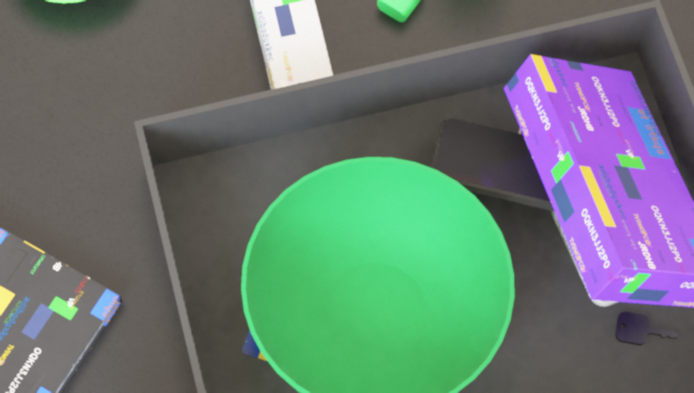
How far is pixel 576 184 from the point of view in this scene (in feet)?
3.501

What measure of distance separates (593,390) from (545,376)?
0.036 meters

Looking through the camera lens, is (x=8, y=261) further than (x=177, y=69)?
No

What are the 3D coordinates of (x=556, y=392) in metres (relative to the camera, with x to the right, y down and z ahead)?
(0.151, 0.141, 1.121)

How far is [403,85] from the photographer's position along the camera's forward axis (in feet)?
3.841

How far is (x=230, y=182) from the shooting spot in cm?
118.0

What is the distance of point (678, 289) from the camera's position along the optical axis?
1.062 metres

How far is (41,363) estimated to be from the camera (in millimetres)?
1113

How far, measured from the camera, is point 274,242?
1117 mm

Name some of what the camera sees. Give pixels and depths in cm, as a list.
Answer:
- bowl (377, 281): 114.6 cm
- key (637, 329): 113.6 cm

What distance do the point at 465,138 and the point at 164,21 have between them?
26.2 centimetres

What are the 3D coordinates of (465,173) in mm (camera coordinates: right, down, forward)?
(86, -17, 1132)

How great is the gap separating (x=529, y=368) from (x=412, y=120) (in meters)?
0.214

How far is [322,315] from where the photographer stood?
113.6 centimetres

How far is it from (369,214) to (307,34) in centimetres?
15.1

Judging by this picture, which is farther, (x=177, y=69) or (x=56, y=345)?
(x=177, y=69)

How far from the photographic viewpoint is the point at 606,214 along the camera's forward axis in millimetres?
1046
